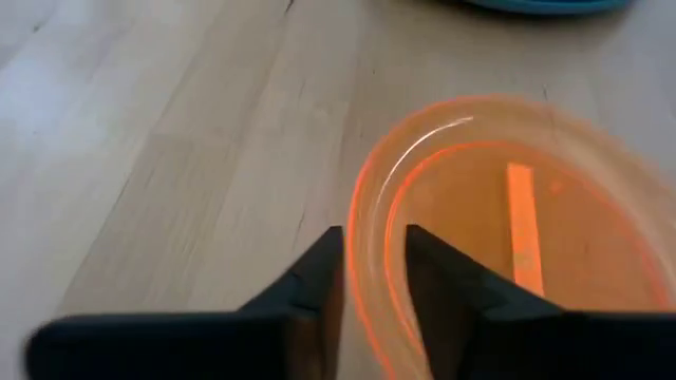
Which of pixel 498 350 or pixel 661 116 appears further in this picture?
pixel 661 116

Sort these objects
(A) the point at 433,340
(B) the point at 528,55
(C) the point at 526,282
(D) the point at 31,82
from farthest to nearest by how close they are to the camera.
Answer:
(B) the point at 528,55
(D) the point at 31,82
(C) the point at 526,282
(A) the point at 433,340

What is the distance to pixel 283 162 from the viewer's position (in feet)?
0.55

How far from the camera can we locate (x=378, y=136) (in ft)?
0.58

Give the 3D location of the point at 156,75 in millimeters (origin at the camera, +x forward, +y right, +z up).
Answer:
(191, -101, 65)

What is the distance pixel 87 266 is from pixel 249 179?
2.93 inches

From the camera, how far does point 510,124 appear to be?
18.6cm

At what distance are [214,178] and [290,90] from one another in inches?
2.59

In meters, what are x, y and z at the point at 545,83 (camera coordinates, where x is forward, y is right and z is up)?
(0.203, 0.123, 0.064)

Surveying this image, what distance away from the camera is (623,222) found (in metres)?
0.16

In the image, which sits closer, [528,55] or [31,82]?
[31,82]

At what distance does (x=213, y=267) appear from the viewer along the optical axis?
142mm

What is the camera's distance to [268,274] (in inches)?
5.56

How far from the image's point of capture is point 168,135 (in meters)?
0.17

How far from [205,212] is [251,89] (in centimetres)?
7.6

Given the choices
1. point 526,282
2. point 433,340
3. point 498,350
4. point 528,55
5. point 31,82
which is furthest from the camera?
point 528,55

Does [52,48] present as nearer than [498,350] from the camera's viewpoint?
No

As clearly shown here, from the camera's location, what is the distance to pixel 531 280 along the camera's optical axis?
0.477 ft

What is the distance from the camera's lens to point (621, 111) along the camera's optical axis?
19.5 cm

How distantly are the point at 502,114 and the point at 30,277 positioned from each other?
23.3 cm

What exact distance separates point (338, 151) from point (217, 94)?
0.245 feet

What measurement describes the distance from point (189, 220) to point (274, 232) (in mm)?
38

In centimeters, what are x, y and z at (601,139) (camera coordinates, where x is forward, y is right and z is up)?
(18.4, 14.3, 2.8)
